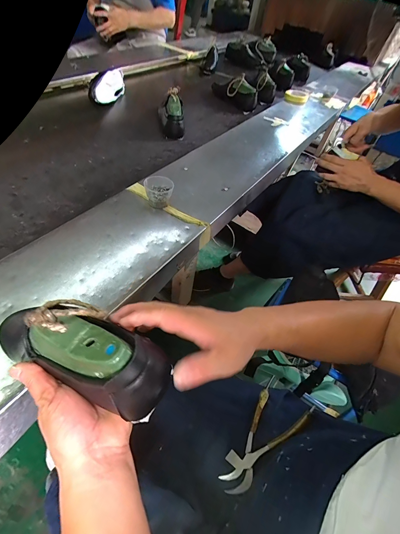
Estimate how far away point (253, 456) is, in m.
0.422
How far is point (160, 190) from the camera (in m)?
0.555
